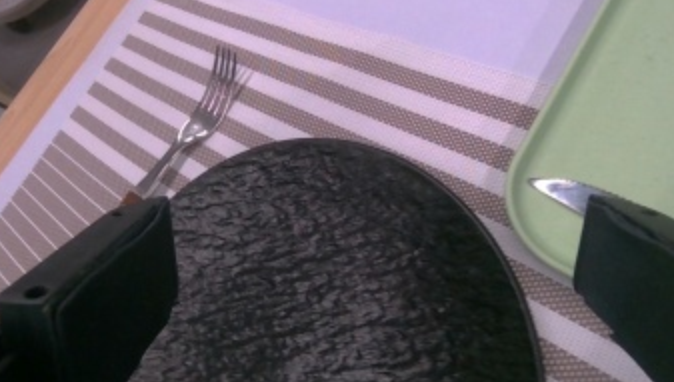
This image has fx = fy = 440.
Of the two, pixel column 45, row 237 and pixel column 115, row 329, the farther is pixel column 45, row 237.
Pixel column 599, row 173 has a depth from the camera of 7.1 inches.
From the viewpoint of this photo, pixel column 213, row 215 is 8.8 inches away.
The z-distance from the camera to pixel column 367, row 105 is 9.3 inches.
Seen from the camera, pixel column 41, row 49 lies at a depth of 64.4 inches.
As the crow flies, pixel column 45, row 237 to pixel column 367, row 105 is 9.2 inches.
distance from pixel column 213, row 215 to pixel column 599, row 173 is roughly 7.0 inches
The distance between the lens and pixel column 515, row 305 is 6.2 inches.
